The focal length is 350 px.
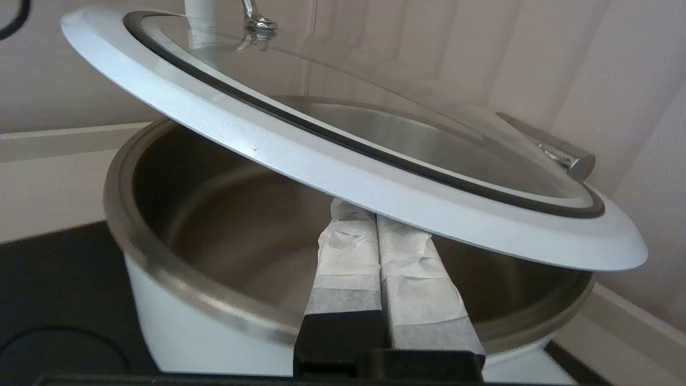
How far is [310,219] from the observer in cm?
35.7

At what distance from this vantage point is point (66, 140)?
42.6cm

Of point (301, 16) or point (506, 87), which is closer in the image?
point (506, 87)

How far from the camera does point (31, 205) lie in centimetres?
33.7

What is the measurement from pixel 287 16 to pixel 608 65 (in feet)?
1.56

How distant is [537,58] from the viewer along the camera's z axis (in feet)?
1.17

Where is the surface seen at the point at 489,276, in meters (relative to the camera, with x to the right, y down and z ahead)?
(0.109, 0.062, 0.260)

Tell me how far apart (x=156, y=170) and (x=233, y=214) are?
3.61 inches

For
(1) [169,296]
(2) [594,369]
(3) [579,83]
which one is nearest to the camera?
(1) [169,296]

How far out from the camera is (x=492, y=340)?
0.449 feet

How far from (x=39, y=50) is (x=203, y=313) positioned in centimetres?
47.6

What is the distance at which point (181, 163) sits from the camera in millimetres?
268

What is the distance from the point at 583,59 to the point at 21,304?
506 millimetres

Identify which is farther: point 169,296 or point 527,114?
point 527,114

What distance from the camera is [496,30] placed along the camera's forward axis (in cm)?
38.5

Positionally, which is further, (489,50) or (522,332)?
(489,50)

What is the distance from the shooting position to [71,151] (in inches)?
17.00

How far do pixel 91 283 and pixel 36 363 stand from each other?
0.220 ft

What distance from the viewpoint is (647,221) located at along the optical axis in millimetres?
304

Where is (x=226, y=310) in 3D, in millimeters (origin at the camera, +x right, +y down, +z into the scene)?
(-44, 44, 129)

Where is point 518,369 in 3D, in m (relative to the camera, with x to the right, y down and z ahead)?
(0.075, 0.076, 0.148)

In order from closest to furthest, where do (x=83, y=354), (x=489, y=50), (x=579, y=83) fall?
(x=83, y=354)
(x=579, y=83)
(x=489, y=50)
